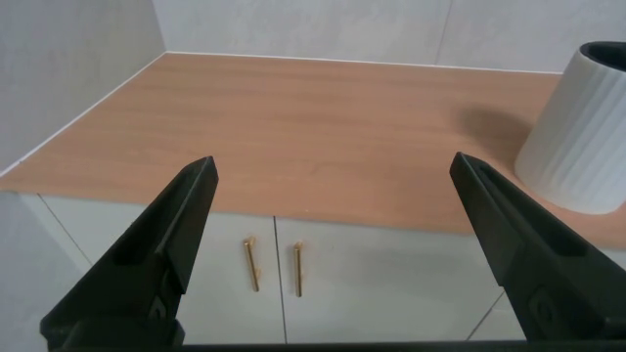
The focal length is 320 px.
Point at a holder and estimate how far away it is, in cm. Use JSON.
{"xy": [577, 127], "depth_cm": 41.9}
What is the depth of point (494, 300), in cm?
59.8
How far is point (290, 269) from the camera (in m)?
0.582
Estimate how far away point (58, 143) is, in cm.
57.5
